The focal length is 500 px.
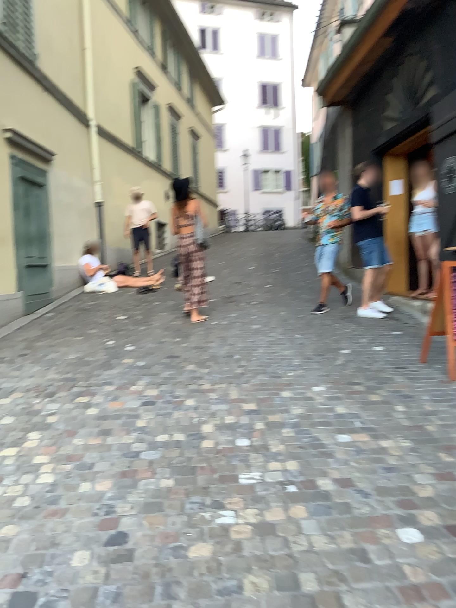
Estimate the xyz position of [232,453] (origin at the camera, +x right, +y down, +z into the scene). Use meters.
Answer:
(0.03, 0.86, 2.79)

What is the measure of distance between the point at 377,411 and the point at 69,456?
1937 millimetres

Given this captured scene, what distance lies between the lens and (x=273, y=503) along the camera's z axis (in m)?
2.33

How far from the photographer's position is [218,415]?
3.30 m

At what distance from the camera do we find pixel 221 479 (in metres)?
2.53

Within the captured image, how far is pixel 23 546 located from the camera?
6.75 feet

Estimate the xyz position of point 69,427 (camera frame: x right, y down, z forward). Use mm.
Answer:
(-974, 802, 3111)

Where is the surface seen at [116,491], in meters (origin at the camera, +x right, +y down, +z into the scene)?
(-0.53, 0.94, 2.43)

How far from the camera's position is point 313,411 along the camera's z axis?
10.9 feet

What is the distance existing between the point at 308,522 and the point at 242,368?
214 cm

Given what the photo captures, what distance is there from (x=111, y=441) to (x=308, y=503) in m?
1.21

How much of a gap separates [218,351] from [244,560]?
2.85 metres

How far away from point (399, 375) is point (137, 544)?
8.65 ft

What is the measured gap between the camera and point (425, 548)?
2.01 metres

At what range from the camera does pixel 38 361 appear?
4.45m

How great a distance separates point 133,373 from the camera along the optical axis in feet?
13.6

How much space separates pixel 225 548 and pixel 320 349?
2946 millimetres

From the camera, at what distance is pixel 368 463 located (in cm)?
266
